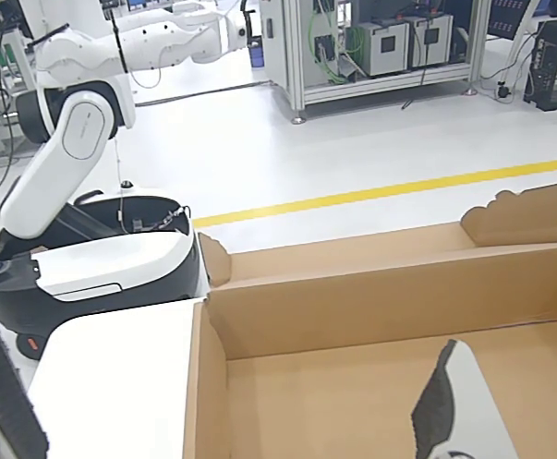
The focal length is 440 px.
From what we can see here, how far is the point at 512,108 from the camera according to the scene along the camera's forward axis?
2.933 metres

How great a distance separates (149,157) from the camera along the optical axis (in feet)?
9.326

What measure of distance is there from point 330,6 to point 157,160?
4.529 ft

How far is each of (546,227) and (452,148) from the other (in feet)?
7.266

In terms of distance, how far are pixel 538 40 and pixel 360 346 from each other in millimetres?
3083

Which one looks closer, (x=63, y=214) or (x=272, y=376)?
(x=272, y=376)

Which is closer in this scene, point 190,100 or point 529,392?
point 529,392

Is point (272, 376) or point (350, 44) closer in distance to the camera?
point (272, 376)

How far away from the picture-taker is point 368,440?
297 millimetres

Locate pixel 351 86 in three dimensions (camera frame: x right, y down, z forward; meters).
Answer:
(0.448, -0.887, 3.095)

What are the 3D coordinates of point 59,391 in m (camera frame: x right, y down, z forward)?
(-0.203, 0.147, 0.368)

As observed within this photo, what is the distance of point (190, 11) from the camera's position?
1.104 metres

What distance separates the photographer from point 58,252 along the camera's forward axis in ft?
4.268

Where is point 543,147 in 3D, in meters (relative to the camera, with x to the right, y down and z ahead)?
(1.307, -0.394, 2.465)

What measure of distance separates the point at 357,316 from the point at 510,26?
3.381 metres

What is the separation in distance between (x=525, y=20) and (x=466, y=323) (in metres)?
3.210

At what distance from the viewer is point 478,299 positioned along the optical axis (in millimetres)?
382

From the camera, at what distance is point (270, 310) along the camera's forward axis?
0.370 metres

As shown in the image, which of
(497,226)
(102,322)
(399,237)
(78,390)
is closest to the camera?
(78,390)

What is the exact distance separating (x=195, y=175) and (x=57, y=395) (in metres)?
2.241

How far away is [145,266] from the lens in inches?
49.07

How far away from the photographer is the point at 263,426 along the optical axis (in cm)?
31.1

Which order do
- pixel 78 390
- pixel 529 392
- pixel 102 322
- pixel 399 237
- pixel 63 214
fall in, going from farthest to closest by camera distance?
pixel 63 214 > pixel 399 237 > pixel 102 322 > pixel 78 390 > pixel 529 392
